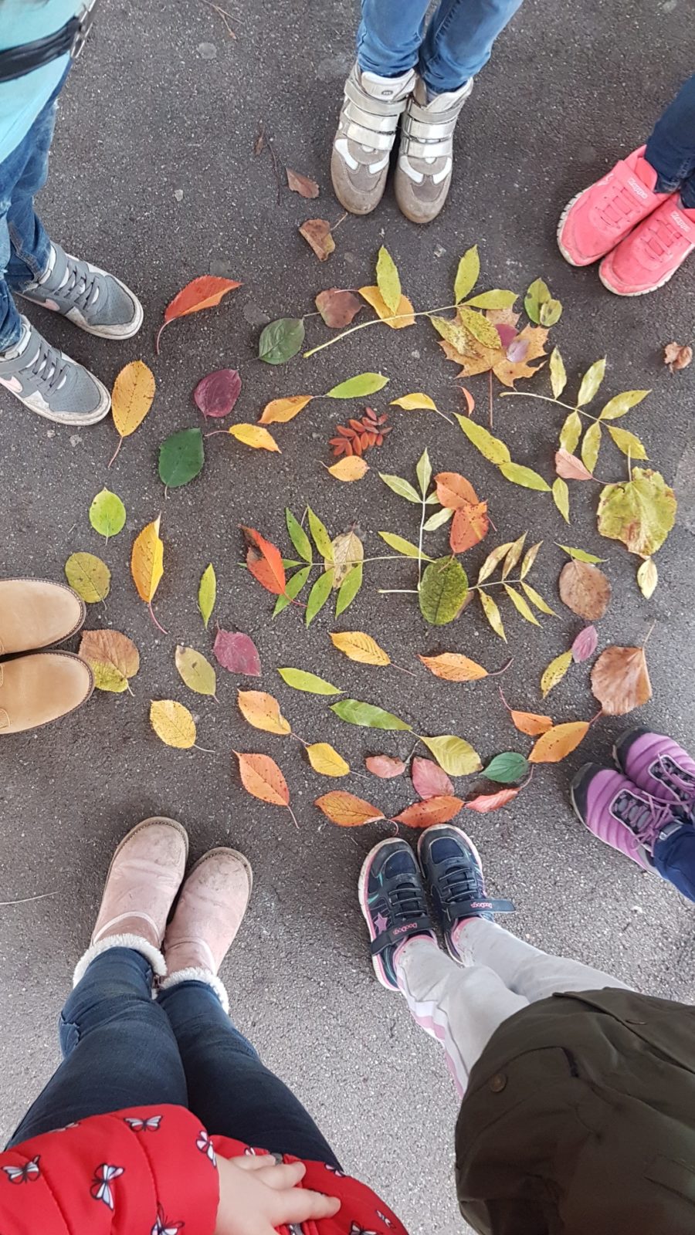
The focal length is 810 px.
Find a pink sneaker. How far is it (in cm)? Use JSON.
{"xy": [608, 210], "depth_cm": 111.4}
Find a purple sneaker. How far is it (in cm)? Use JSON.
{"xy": [623, 813], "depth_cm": 110.5}
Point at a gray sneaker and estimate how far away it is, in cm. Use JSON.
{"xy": [366, 137], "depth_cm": 108.9}
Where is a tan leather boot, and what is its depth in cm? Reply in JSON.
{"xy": [208, 919], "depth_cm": 109.6}
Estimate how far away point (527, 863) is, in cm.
115.3
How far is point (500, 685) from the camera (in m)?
1.14
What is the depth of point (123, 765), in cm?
113.7
